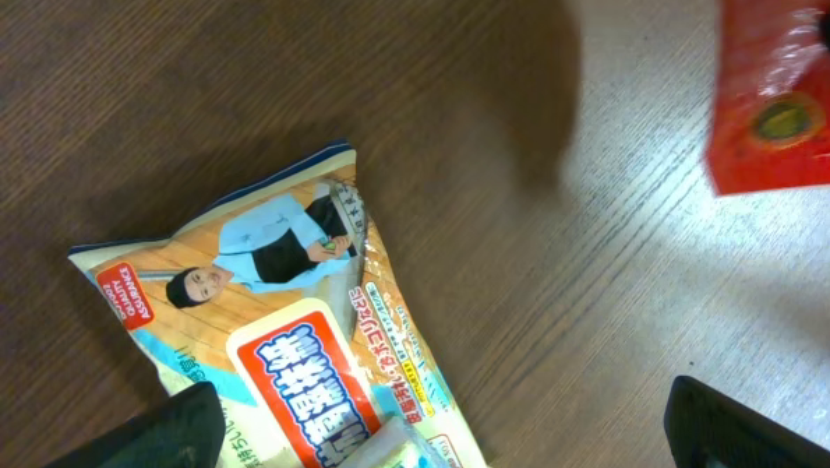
Q: How far are the tips of the gripper jaws from the yellow printed snack bag @ [281, 327], in inches?
A: 5.4 inches
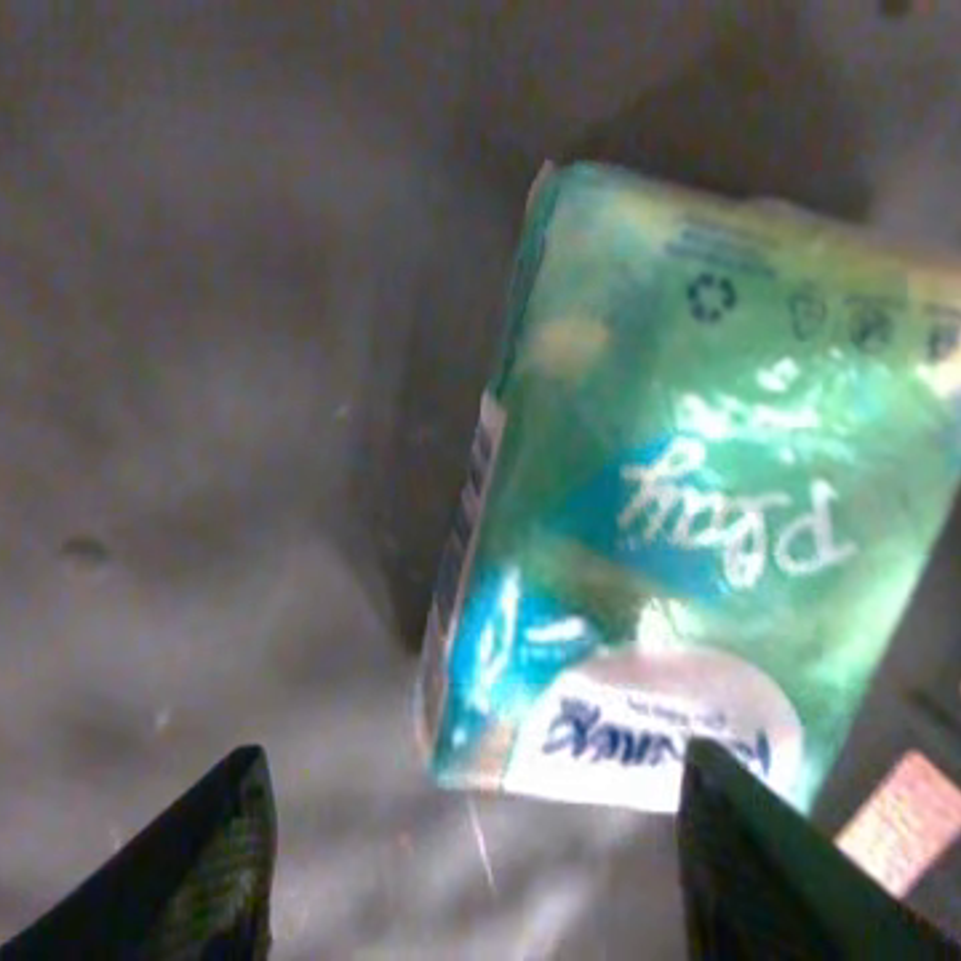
Q: How far are the tips of the gripper jaws from the teal packet @ [711, 535], in inches?
A: 1.5 inches
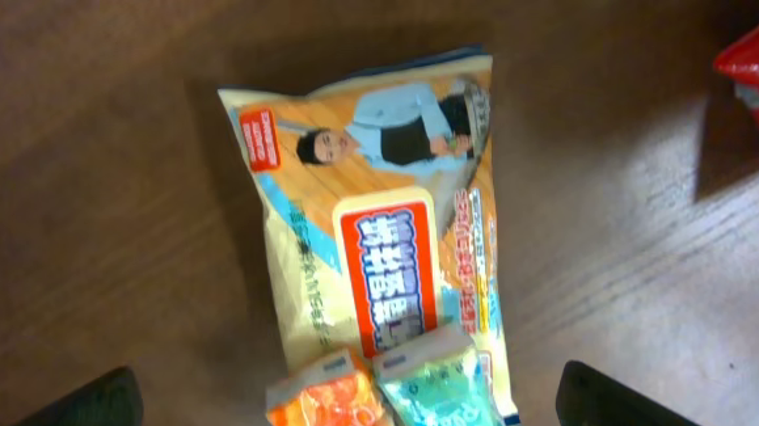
Q: How far are the tips of the gripper jaws from the yellow packet @ [365, 197], in inches?
A: 4.8 inches
